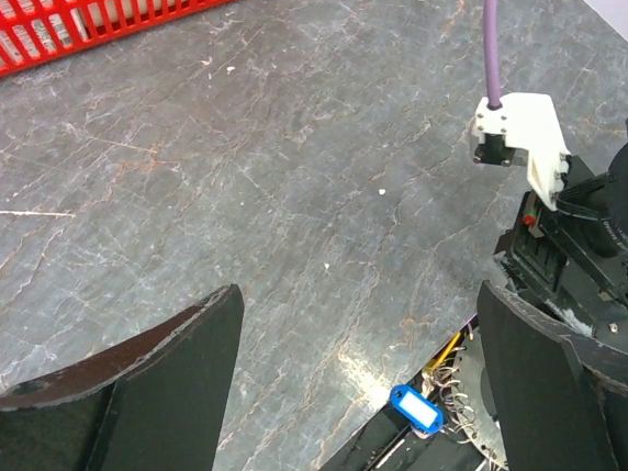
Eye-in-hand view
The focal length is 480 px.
- Estimate the distance from the camera to the spot at pixel (73, 329).
A. 19.5 centimetres
B. 38.8 centimetres
- B. 38.8 centimetres
- Report the point-to-point distance between the spot at pixel (396, 372) and the spot at pixel (73, 329).
A. 18.3 centimetres
B. 26.2 centimetres
C. 37.5 centimetres
D. 53.7 centimetres
- B. 26.2 centimetres
- Which is closer to the camera if you compare the spot at pixel (602, 387) and the spot at pixel (376, 332)?
A. the spot at pixel (376, 332)
B. the spot at pixel (602, 387)
- B. the spot at pixel (602, 387)
- How far does the camera sit from the spot at pixel (29, 310)?
A. 146.4 centimetres
B. 75.6 centimetres
C. 39.0 centimetres
D. 283.8 centimetres
- C. 39.0 centimetres
- Quick one: the spot at pixel (475, 99) or the spot at pixel (396, 372), which is farther out from the camera?
A. the spot at pixel (396, 372)
B. the spot at pixel (475, 99)
- B. the spot at pixel (475, 99)
- I'm wondering how far the spot at pixel (602, 387) is from the spot at pixel (475, 99).
A. 52.4 centimetres
B. 76.6 centimetres
- A. 52.4 centimetres
- How far apart are the spot at pixel (376, 332) and the spot at pixel (29, 310) in real space, point to point?
A. 27.7 centimetres
B. 45.8 centimetres
- A. 27.7 centimetres
